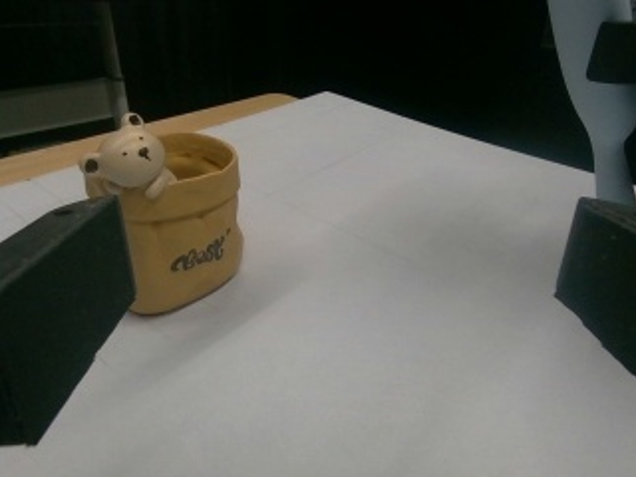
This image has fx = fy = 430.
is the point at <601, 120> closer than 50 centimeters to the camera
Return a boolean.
true
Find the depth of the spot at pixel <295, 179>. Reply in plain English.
The spot at pixel <295, 179> lies at roughly 39.1 centimeters from the camera.
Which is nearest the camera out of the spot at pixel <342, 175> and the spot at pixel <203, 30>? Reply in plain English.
In the depth comparison of the spot at pixel <342, 175> and the spot at pixel <203, 30>, the closer one is the spot at pixel <342, 175>.
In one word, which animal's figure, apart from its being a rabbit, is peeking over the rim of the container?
Bear
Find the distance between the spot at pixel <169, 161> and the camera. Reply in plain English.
From the lens, the spot at pixel <169, 161> is about 26.2 centimeters away.
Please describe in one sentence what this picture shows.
A yellow pot decorated with a small bear figure stands on a white-covered table, with dark gripper jaws visible at the left and right edges and a dark background behind.
